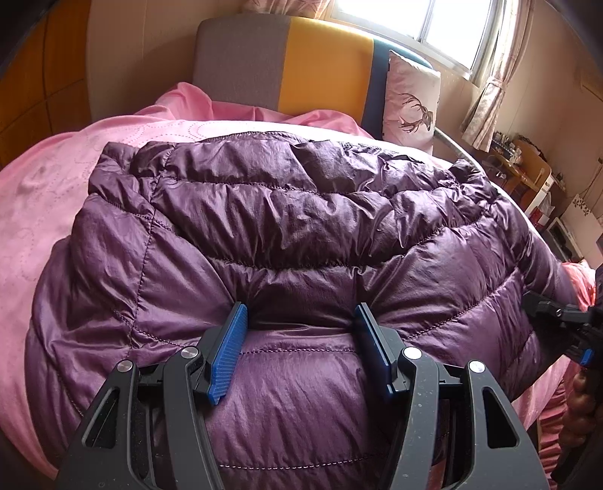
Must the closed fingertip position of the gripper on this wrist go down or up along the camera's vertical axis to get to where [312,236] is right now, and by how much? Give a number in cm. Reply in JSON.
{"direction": "up", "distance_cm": 4.6}

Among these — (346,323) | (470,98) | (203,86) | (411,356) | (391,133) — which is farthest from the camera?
(470,98)

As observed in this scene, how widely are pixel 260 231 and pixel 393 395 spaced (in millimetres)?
105

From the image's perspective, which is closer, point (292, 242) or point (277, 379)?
point (277, 379)

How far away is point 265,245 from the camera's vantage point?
12.9 centimetres

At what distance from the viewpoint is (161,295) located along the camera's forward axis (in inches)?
4.44

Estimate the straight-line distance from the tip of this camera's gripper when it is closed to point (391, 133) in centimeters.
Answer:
109.5

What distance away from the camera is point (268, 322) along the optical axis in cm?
12.5

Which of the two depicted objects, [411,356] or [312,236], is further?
[312,236]

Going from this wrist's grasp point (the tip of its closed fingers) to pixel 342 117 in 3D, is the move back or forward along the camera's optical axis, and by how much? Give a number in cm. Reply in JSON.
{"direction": "forward", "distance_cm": 72.8}

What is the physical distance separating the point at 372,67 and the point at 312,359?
1217 mm

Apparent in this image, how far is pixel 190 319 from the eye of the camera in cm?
11.3

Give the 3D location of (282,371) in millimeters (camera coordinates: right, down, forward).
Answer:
(-9, 54, 99)

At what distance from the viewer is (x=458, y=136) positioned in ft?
4.520

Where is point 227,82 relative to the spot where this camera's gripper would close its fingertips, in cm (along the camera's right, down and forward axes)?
(-30.8, -75.8, 60.2)

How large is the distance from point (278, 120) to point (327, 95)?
27.1cm

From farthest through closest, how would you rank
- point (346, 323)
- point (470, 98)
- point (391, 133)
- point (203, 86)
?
point (470, 98)
point (391, 133)
point (203, 86)
point (346, 323)

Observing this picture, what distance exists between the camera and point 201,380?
0.218ft

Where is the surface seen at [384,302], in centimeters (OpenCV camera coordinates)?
(4.8, 2.7, 12.7)

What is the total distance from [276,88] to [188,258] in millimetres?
983

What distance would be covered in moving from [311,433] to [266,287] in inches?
3.10

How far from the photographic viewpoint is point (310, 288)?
0.126m

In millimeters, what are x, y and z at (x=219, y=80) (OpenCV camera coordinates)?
(-340, -733, 718)

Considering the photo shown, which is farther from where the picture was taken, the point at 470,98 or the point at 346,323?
the point at 470,98

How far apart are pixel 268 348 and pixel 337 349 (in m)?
0.035

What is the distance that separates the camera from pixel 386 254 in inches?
5.47

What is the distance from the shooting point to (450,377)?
0.200ft
